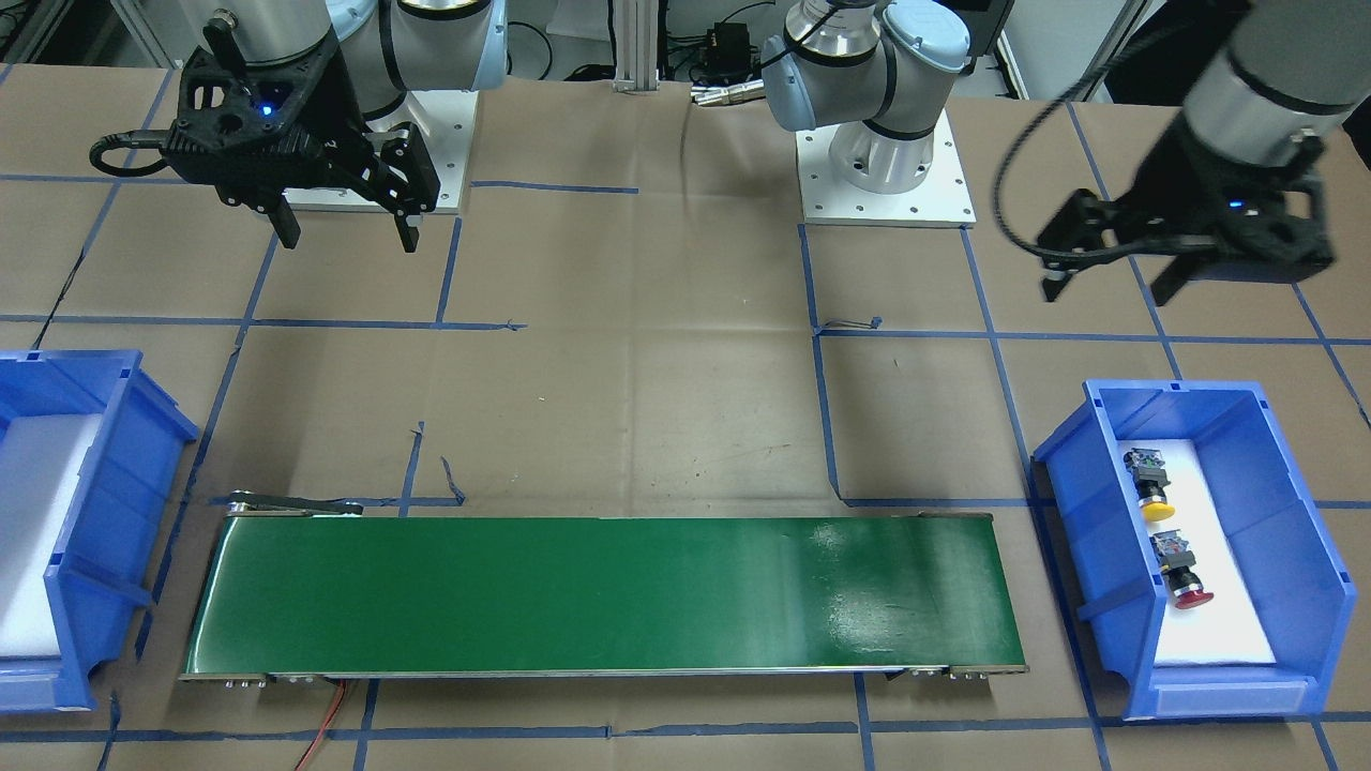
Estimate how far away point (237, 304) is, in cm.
96.0
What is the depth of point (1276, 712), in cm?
73.4
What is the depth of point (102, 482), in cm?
71.9
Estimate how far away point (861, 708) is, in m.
0.759
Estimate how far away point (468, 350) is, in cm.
94.7
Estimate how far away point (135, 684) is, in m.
0.740
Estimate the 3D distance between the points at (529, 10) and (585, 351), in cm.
183.5
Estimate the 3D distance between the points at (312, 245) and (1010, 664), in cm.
99.5
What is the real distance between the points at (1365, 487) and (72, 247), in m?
1.675
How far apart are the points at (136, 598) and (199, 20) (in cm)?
61.2
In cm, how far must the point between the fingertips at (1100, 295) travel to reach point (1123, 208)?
10.5
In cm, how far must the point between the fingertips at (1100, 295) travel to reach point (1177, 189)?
14.1
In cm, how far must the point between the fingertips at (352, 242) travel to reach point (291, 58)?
17.4
